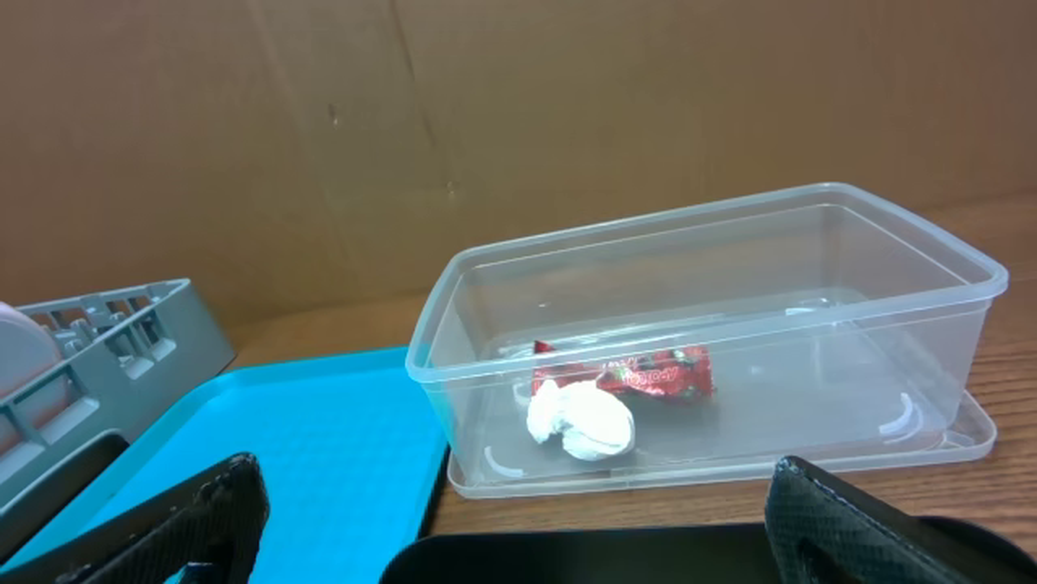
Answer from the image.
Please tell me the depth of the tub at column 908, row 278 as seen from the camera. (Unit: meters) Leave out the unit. 0.327
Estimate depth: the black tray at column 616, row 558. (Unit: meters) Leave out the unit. 0.249
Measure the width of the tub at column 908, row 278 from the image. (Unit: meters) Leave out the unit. 0.297
